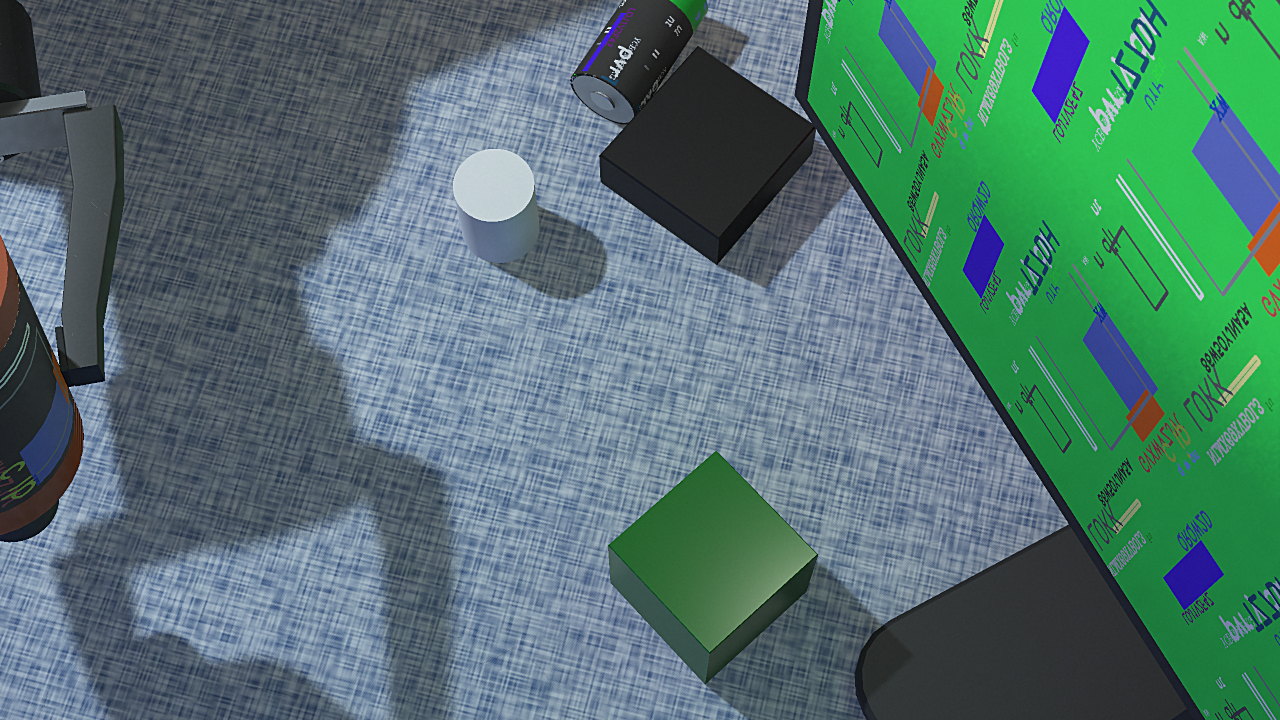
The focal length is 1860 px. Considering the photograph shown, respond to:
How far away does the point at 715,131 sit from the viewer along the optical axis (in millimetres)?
764

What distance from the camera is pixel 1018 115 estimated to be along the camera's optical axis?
1.735 feet

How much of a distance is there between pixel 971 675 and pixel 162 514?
31.9 cm

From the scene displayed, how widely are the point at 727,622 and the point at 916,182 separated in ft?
0.552

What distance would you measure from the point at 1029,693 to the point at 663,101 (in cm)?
27.9

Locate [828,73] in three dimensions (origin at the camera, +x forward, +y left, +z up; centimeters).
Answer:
(65.9, -6.7, 10.2)

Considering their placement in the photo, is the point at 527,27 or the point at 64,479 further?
the point at 527,27

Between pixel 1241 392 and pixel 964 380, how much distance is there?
0.271 meters

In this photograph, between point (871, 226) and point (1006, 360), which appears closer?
point (1006, 360)

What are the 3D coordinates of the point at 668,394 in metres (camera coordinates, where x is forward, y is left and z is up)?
(0.749, -0.011, -0.014)

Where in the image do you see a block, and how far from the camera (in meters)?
(710, 566), 0.667 meters

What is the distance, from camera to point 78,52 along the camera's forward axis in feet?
2.651

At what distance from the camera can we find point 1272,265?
43.7cm

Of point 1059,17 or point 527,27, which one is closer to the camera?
point 1059,17

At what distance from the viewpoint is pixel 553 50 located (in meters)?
0.808

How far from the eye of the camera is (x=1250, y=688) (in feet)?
1.846

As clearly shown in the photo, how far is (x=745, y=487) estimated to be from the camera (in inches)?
26.71

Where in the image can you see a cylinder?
(496, 205)

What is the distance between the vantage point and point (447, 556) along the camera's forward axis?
2.377 ft
